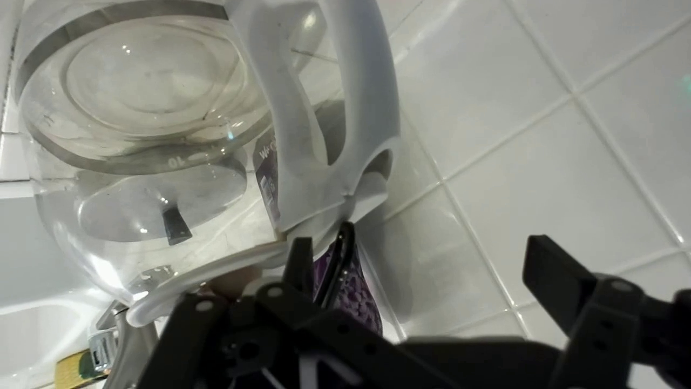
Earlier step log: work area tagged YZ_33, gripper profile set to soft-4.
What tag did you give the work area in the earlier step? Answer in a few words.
YZ_33
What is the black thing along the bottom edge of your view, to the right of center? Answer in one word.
Gripper
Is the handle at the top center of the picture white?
Yes, it's white.
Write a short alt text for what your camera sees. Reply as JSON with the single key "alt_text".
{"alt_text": "A clear glass pot with a white handle near white tiles, with black gripper parts in the foreground"}
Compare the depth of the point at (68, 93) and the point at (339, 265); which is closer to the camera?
The point at (339, 265) is closer.
